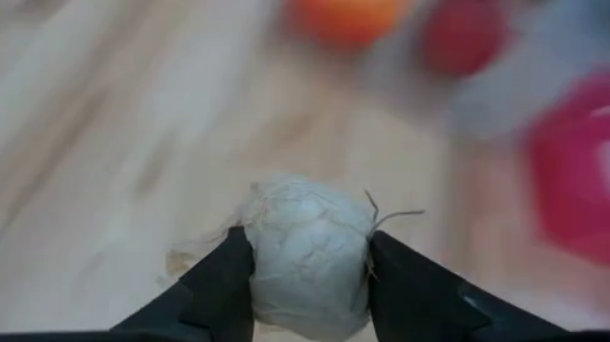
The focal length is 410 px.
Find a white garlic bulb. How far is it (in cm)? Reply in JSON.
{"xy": [308, 226], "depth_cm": 10.0}
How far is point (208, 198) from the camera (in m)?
0.226
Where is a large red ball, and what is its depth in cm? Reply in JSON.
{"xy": [463, 39], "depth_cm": 28.9}
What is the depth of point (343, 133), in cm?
27.2
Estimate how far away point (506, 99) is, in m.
0.340
